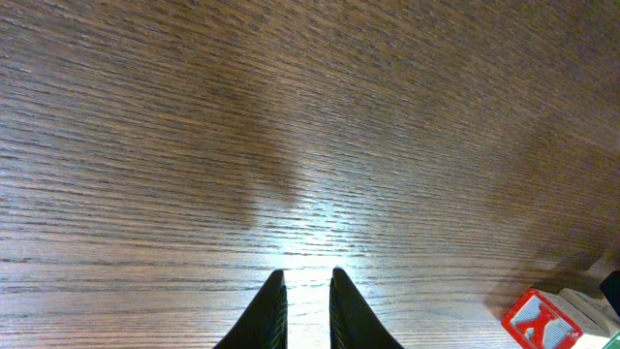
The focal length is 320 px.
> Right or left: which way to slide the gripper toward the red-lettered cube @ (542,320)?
right
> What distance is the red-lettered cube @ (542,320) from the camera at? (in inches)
6.7 inches
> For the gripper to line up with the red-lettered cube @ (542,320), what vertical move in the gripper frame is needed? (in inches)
2.9 inches down
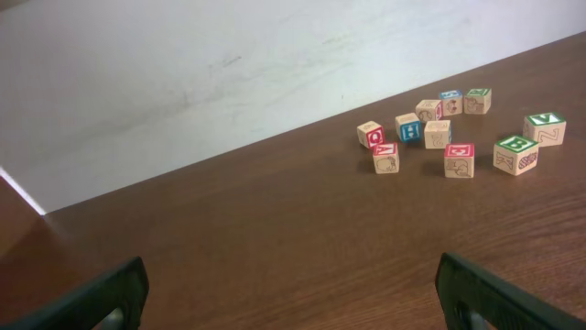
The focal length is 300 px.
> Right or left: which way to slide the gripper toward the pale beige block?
right
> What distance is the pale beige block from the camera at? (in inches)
15.9 inches
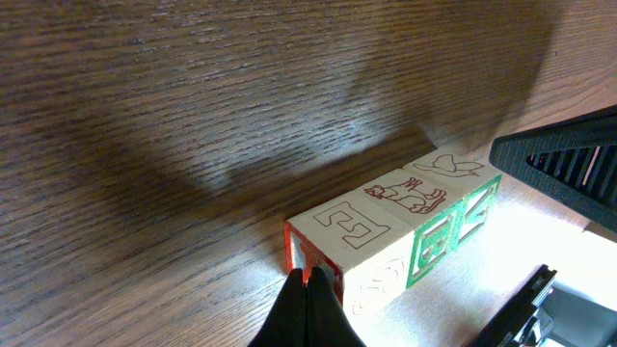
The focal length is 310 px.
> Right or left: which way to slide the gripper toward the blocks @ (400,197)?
right
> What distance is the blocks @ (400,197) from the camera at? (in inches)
4.6 inches
